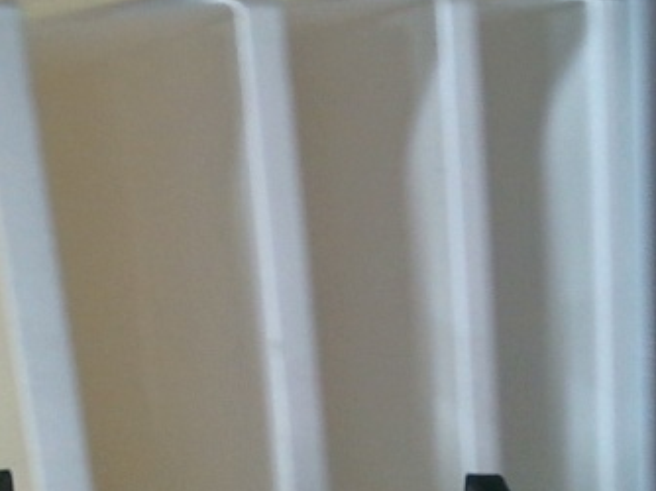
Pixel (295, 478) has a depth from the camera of 22.0 cm.
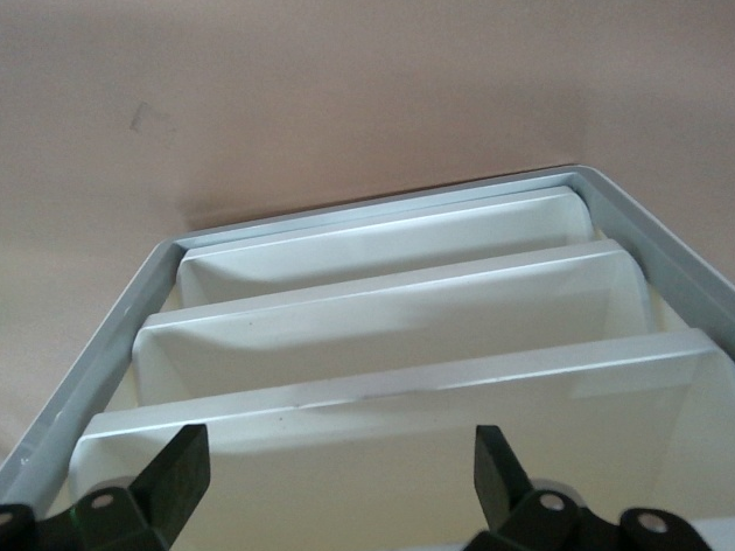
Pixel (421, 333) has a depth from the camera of 24.5 cm.
